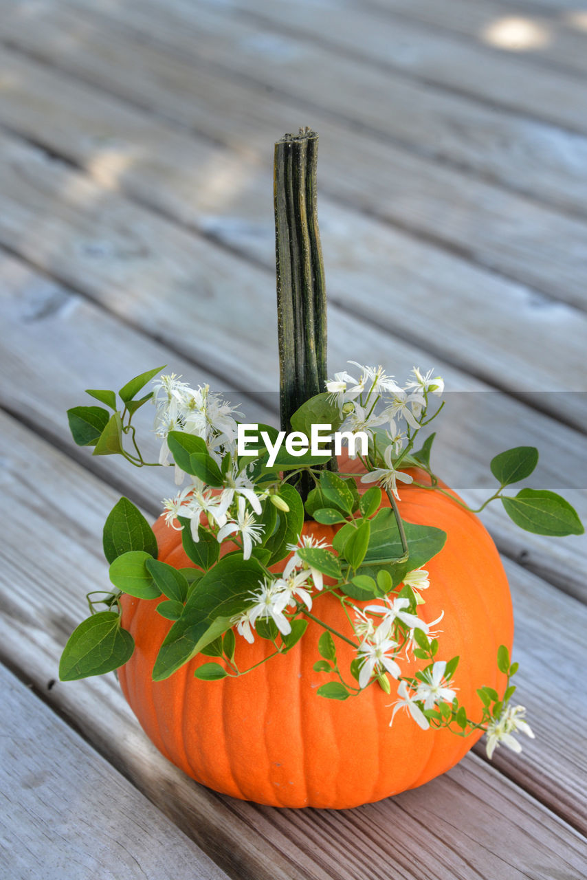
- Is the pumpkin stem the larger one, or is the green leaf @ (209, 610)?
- The pumpkin stem.
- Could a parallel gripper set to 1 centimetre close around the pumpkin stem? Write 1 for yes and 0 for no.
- 0
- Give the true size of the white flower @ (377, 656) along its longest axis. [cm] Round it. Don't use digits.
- Three centimetres.
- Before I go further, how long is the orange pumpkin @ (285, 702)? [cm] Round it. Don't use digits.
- Eighteen centimetres.
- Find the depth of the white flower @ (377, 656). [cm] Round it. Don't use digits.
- Fifty-nine centimetres.
